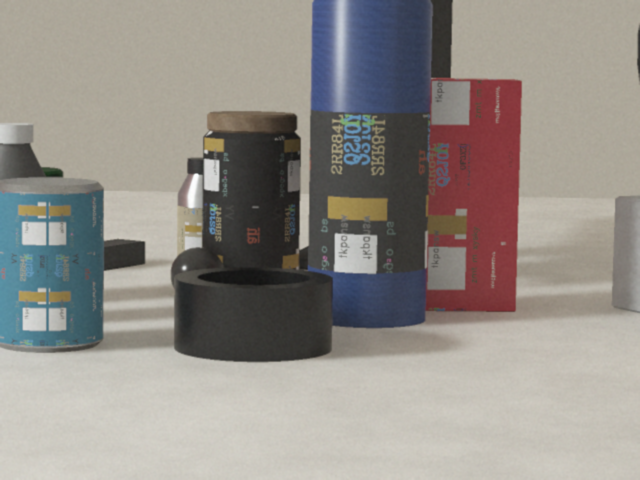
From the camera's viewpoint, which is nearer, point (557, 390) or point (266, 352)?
point (557, 390)

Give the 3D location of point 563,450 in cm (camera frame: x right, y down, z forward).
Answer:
(12.6, 10.9, 96.4)

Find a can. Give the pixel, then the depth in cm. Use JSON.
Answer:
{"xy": [51, 264], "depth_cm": 121.4}

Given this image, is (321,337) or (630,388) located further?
(321,337)

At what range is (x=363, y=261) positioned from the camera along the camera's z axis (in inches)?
52.78

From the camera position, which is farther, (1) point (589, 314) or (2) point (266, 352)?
(1) point (589, 314)

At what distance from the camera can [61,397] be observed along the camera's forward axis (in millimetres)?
1080

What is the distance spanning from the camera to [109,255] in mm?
1638

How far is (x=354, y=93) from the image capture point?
1329 mm

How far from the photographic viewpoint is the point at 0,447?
950 millimetres

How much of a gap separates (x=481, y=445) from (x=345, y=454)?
76 millimetres

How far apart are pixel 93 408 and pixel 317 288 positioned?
0.219 m

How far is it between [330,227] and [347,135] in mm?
68

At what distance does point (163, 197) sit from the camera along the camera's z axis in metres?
2.342

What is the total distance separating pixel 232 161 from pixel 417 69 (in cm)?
22.4

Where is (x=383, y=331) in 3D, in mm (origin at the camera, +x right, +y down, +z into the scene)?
(45, 65, 1333)

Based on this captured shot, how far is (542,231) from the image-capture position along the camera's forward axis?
2.015 metres

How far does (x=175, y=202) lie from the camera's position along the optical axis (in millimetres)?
2278
